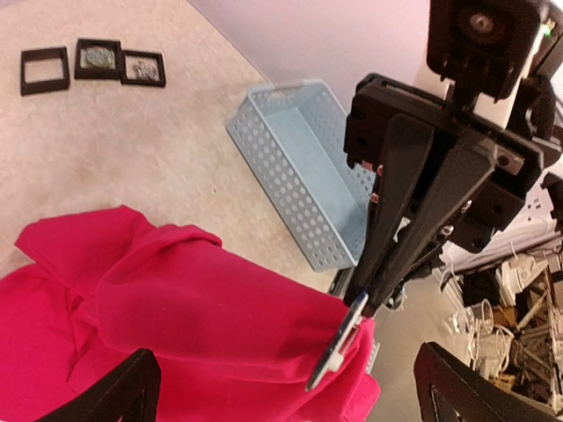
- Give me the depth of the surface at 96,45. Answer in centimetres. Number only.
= 35.1
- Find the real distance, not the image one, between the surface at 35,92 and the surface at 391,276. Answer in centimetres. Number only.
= 42.9
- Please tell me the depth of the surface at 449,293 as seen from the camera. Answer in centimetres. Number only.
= 71.8
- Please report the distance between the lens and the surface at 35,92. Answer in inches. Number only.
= 11.2
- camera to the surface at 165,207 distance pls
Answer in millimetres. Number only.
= 359
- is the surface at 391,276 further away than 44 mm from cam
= Yes.
